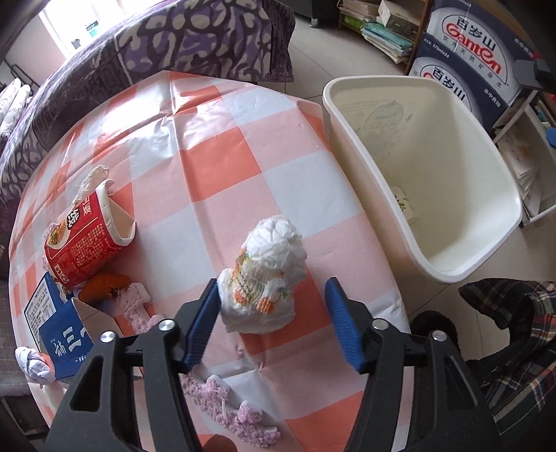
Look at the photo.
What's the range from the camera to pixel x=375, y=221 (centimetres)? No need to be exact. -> 15 cm
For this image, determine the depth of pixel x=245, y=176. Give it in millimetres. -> 151 mm
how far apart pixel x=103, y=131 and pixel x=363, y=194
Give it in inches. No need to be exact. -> 12 in
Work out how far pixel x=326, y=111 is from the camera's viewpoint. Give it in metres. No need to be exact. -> 0.18 m
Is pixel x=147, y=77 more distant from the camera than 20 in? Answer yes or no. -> no
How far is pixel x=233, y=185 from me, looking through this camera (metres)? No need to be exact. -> 0.15 m
